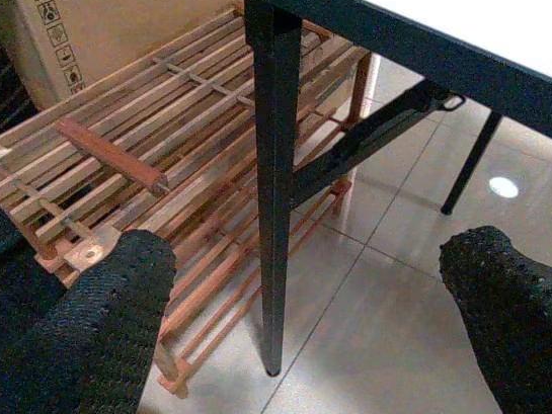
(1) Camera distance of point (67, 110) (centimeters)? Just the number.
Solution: 51.7
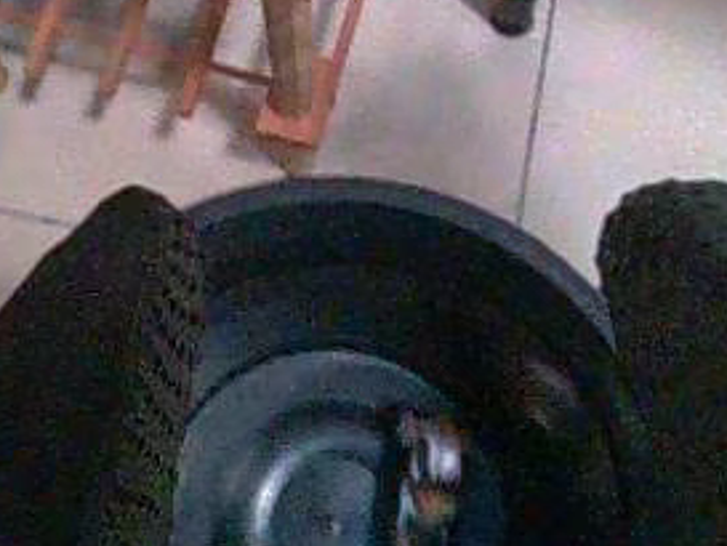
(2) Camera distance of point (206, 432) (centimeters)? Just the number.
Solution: 58.8
